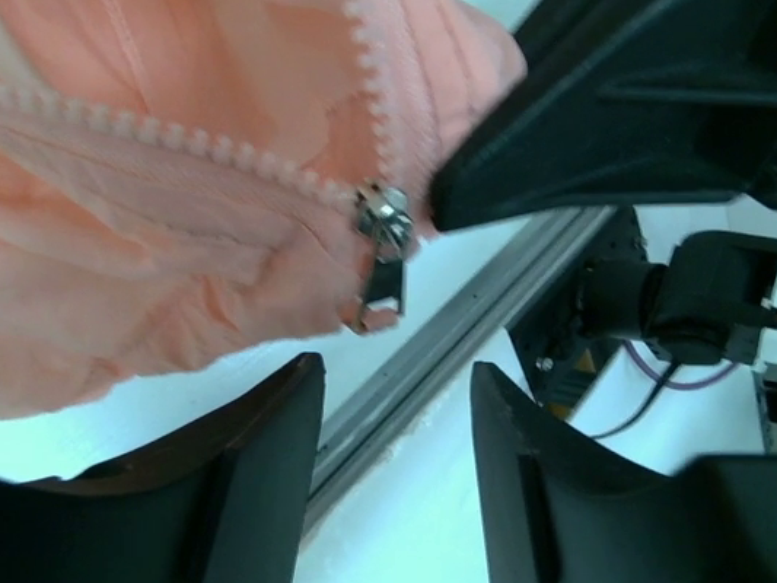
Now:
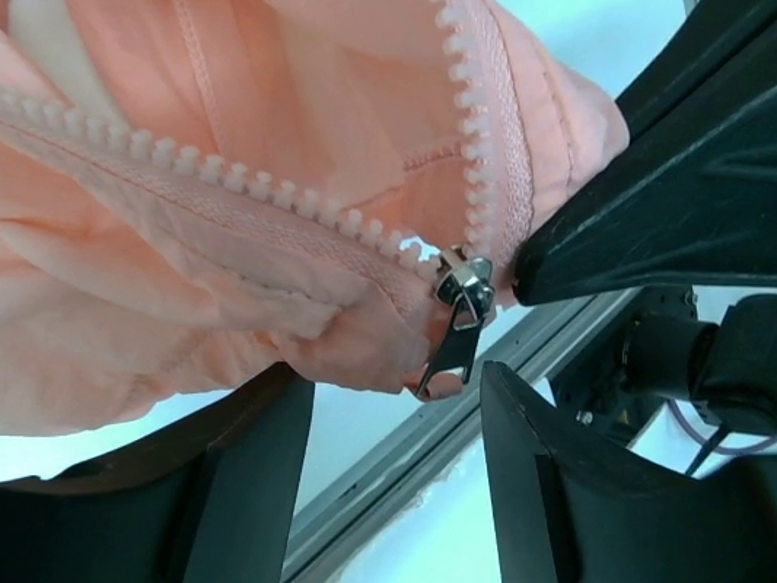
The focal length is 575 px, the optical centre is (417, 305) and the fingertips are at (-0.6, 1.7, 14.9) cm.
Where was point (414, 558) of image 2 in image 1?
[389, 511]
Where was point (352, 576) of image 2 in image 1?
[329, 531]
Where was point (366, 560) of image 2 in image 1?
[342, 515]
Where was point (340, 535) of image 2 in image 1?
[316, 493]
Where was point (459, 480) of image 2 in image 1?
[426, 432]
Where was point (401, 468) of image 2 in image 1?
[369, 426]
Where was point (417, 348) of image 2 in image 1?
[347, 282]
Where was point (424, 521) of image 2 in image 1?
[396, 475]
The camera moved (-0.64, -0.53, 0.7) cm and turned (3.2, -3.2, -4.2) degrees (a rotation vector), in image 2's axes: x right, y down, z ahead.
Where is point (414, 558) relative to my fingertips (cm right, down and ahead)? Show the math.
Match in image 1: (389, 511)
Lens distortion: small, but there's too little parallax to triangulate reliably
Depth ~ 34.0 cm
Right of the camera ~ -0.1 cm
Down from the camera ~ 15.1 cm
From the fingertips = (right, down, depth) - fingertips = (-0.1, 15.1, 34.0) - (-0.6, 1.7, 14.9) = (0.5, 13.4, 19.1) cm
Between the fingers? no
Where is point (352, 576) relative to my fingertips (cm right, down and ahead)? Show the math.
Match in image 1: (329, 531)
Lens distortion: small, but there's too little parallax to triangulate reliably
Depth ~ 31.3 cm
Right of the camera ~ -3.6 cm
Down from the camera ~ 14.9 cm
From the fingertips = (right, down, depth) - fingertips = (-3.6, 14.9, 31.3) - (-0.6, 1.7, 14.9) = (-3.0, 13.2, 16.4) cm
Between the fingers? no
